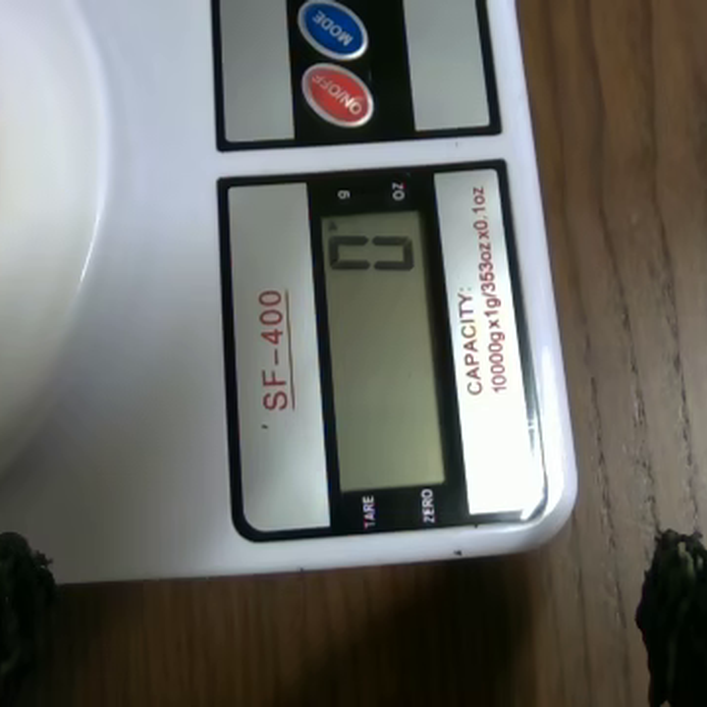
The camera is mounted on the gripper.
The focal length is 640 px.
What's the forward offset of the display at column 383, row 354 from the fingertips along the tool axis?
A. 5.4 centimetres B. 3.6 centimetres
B
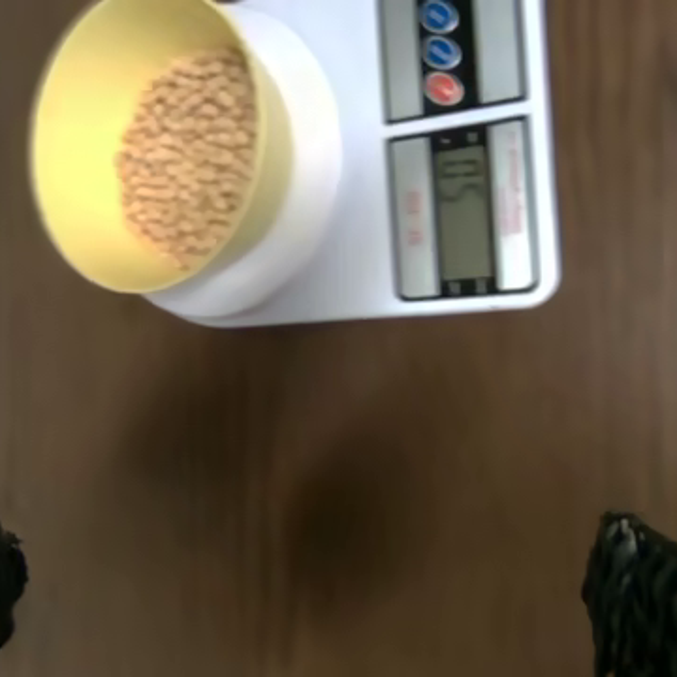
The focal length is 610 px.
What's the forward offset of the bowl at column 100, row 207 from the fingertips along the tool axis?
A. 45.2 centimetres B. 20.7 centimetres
B
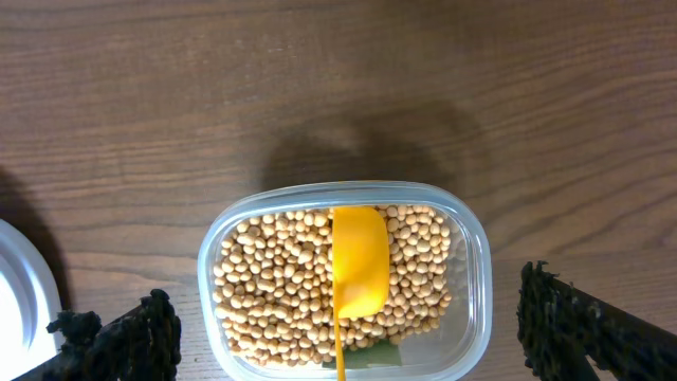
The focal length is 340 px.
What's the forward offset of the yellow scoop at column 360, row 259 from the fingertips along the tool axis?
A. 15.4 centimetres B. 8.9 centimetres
B
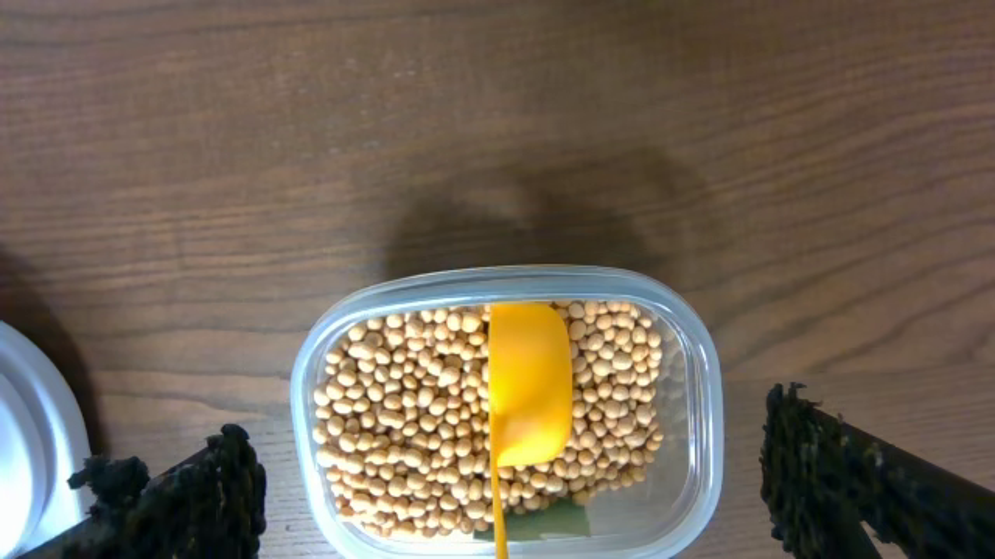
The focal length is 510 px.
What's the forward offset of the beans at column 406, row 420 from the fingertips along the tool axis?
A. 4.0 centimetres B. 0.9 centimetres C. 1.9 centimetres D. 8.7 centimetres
D
